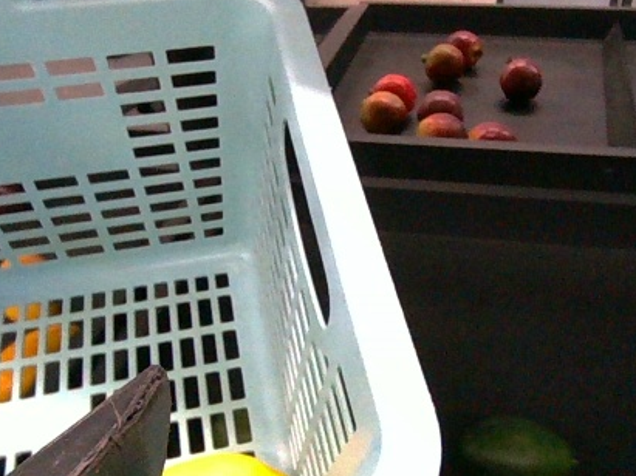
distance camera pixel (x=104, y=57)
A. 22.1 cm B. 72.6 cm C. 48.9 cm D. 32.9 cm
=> D
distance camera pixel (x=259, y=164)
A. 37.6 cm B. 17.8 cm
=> A
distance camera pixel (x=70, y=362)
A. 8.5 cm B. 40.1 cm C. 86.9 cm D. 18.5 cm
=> B
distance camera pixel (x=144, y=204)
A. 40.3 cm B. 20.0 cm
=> A
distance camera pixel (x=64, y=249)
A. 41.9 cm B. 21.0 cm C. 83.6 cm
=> A
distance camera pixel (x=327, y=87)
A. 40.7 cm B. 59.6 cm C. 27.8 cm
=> C
